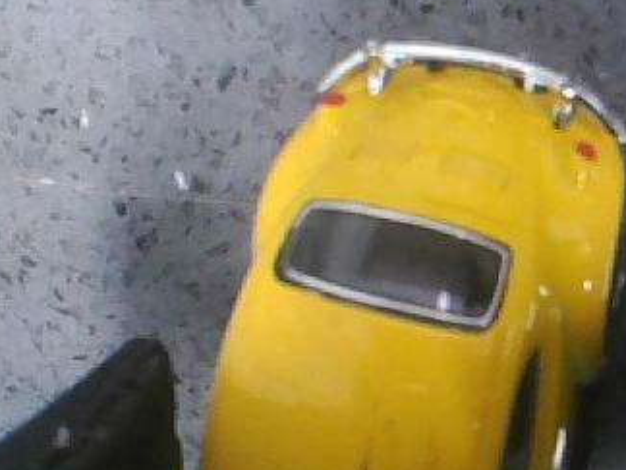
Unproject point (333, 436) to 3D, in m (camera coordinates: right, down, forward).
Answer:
(0.002, 0.020, 0.097)

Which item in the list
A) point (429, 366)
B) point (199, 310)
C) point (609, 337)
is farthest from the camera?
point (199, 310)

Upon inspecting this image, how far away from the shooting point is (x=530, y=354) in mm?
98

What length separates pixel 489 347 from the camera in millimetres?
94

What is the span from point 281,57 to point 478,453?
0.07m

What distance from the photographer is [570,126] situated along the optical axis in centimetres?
10.7

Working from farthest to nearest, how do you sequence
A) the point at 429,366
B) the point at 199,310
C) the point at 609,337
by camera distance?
1. the point at 199,310
2. the point at 609,337
3. the point at 429,366

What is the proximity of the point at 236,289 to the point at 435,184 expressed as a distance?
5.5 centimetres

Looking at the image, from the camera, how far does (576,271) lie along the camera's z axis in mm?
103

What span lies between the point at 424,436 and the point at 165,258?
68mm

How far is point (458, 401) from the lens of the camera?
9.4 centimetres

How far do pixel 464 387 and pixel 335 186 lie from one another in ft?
0.08

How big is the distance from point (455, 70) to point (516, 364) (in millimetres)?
38

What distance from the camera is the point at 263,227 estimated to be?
0.11 metres

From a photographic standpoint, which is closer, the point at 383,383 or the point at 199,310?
the point at 383,383

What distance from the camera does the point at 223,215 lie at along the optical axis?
0.15 metres

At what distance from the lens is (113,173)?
153mm

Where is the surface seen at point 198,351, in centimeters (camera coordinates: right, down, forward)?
(-1.8, 1.8, 15.2)

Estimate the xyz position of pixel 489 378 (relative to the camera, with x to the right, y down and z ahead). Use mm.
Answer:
(17, 14, 94)

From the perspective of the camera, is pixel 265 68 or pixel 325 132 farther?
pixel 265 68

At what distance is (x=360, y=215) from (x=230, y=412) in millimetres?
24

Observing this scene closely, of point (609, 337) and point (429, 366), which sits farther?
point (609, 337)

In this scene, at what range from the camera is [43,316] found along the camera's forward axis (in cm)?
16.3
